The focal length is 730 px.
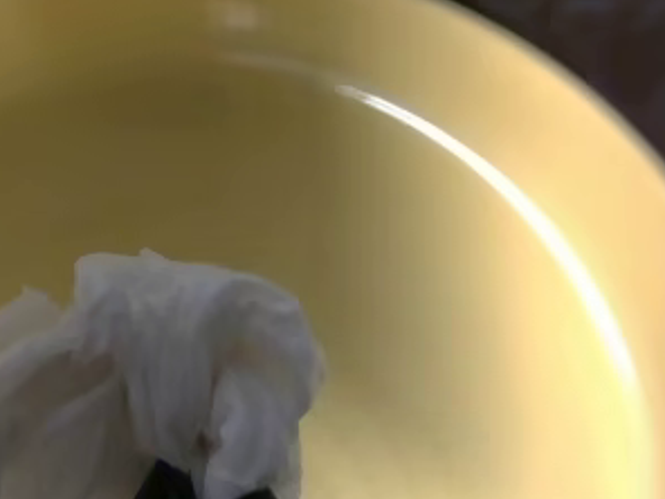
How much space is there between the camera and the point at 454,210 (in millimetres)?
125

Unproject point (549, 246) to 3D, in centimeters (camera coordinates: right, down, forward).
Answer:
(3.4, -0.1, 12.7)

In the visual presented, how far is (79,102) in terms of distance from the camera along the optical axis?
10.5 cm

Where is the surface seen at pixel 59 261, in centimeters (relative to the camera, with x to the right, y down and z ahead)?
(-4.2, 0.2, 10.7)

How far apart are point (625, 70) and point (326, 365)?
7.8cm

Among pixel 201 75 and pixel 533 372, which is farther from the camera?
pixel 533 372

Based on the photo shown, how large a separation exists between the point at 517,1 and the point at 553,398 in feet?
0.229

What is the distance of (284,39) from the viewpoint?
109mm

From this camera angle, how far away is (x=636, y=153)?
0.381 ft

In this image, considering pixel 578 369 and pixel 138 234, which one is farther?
pixel 578 369

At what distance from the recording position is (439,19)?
0.108 metres

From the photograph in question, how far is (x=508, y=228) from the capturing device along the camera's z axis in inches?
4.96

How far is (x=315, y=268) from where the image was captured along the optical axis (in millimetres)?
122

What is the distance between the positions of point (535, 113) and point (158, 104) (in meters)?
0.057

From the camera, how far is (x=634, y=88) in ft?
0.475

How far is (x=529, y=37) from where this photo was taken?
138 mm

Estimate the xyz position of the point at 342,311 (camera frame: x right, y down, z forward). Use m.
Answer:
(0.001, 0.010, 0.123)

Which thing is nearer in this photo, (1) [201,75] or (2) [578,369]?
(1) [201,75]

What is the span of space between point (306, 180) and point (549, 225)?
1.56 inches

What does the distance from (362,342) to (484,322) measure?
0.021 m
